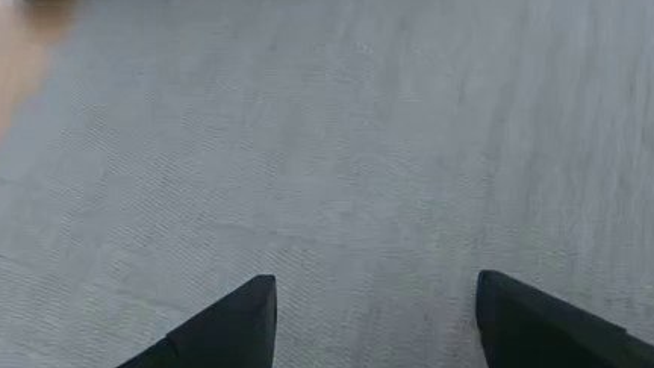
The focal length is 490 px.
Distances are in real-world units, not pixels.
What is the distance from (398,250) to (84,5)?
0.597 feet

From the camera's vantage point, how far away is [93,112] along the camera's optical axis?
0.184 m

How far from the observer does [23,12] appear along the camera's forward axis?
22.8 cm

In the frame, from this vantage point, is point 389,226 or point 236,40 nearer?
point 389,226

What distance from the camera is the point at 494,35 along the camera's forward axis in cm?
15.2

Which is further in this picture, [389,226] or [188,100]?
[188,100]

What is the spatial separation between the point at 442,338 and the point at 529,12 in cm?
10.3

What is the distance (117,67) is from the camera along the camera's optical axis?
0.192 meters

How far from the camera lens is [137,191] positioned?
160 millimetres

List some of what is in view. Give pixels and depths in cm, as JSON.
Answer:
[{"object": "placemat", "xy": [370, 130], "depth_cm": 14.7}]

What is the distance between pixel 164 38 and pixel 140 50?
11mm

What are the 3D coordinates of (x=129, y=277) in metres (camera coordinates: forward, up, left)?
(0.146, -0.028, 0.059)

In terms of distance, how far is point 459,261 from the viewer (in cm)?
12.2

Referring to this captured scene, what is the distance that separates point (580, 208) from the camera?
0.120m

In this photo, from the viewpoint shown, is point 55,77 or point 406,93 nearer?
point 406,93

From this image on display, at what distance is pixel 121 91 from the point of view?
0.606ft

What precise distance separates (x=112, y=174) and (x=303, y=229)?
7.4cm

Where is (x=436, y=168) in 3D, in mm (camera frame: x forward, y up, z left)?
(135, 4, -30)
